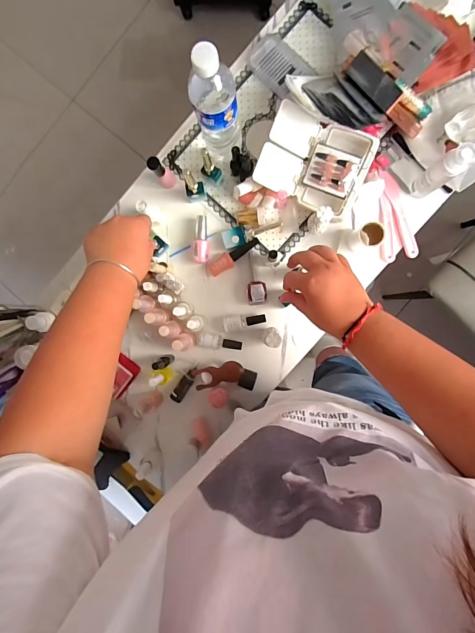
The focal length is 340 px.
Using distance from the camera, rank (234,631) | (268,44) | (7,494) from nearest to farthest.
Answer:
(234,631), (7,494), (268,44)

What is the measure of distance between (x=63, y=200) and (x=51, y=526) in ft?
5.337

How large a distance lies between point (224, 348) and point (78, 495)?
352mm

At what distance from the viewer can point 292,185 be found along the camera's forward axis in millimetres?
574

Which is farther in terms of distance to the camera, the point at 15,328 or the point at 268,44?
the point at 268,44

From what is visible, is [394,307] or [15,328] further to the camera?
[394,307]

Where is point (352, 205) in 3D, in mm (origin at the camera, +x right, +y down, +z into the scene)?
(203, -196, 595)

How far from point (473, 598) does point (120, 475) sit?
60.3 centimetres

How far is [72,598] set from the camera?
21.7 cm

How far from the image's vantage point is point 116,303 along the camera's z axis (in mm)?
391

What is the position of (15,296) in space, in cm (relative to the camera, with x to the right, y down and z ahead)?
(-103.5, -9.2, 157.3)

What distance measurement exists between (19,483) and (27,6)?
6.785ft

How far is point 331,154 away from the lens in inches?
21.67

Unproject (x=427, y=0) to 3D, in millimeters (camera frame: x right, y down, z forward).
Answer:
(318, -528, 563)

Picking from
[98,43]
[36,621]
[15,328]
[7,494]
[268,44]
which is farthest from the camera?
[98,43]

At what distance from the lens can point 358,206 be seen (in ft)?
1.954

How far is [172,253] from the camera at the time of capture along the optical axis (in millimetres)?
628

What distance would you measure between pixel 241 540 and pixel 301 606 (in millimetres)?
46

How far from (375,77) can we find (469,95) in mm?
170

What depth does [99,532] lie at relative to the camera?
278 mm

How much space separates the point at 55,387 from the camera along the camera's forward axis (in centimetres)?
32.8

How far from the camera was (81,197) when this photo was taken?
1.591 metres

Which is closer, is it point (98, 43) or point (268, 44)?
point (268, 44)
